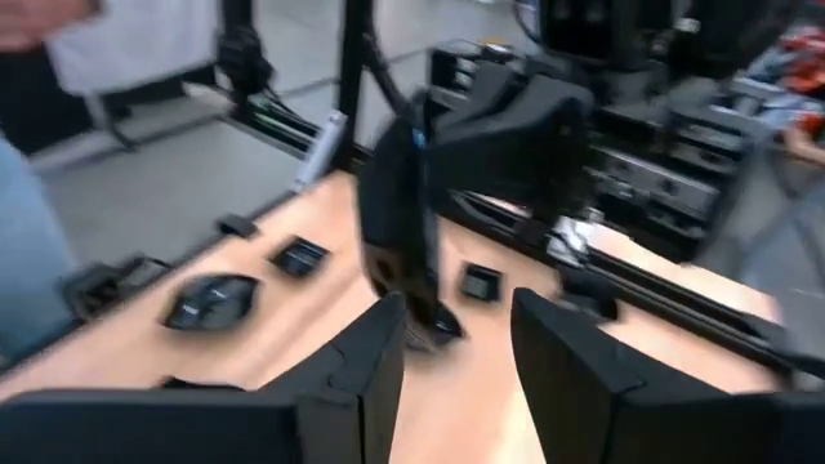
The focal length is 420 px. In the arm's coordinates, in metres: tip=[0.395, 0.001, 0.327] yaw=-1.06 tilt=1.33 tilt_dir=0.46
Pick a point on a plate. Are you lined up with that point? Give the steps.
Plate: pixel (213, 302)
Spot straight below the gripper: below the picture
Gap right in the picture ~ -0.181 m
Gap up in the picture ~ 0.252 m
Picture right, in the arm's axes = (cos(yaw), sin(yaw)) = (cos(-1.06), sin(-1.06)) = (0.489, -0.872)
Picture up, in the arm's axes = (-sin(yaw), cos(yaw)) = (0.872, 0.489)
Move = gap right * picture right + gap up * picture up = -0.181 * (0.489, -0.872) + 0.252 * (0.872, 0.489) = (0.131, 0.281) m
New position = tip + move = (0.395, 0.001) + (0.131, 0.281) = (0.526, 0.282) m
Length of the move = sqrt(0.131**2 + 0.281**2) = 0.310 m
Lined up (within 0.02 m)? 0.310 >= 0.02, so no
